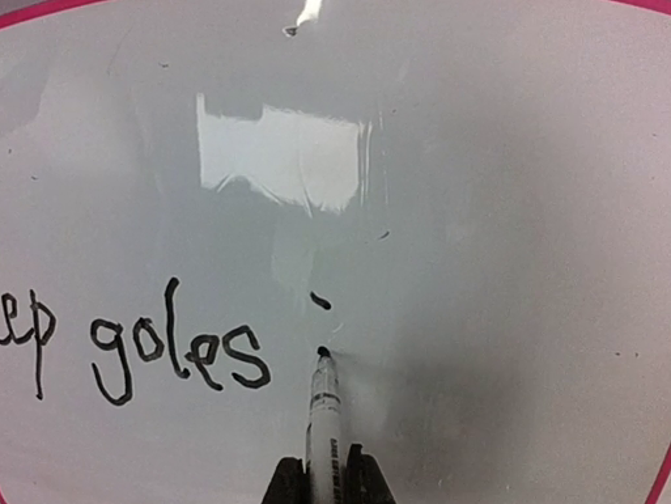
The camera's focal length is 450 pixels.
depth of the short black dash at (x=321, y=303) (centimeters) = 14.1
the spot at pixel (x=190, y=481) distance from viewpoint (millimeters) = 164
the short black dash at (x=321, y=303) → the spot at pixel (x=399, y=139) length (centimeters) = 5.5
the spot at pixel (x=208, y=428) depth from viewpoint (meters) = 0.157
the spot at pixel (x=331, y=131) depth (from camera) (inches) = 5.1
